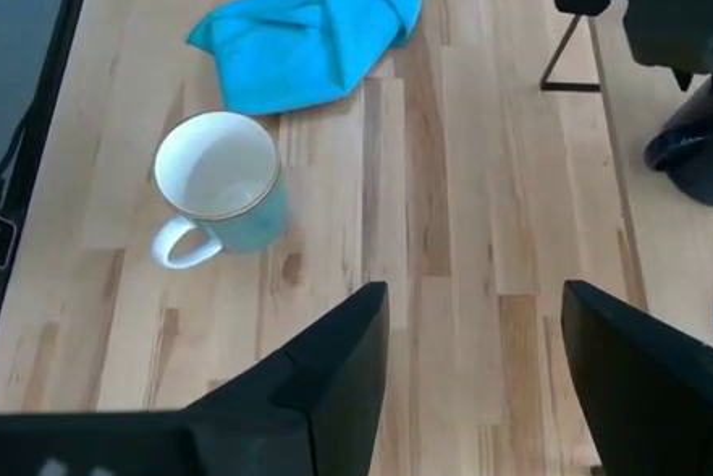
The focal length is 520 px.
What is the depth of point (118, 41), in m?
0.579
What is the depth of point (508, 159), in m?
0.581
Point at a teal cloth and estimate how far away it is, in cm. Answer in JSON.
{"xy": [298, 39], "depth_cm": 58.1}
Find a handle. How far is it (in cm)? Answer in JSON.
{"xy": [678, 138], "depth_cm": 37.0}
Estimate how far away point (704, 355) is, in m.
0.071
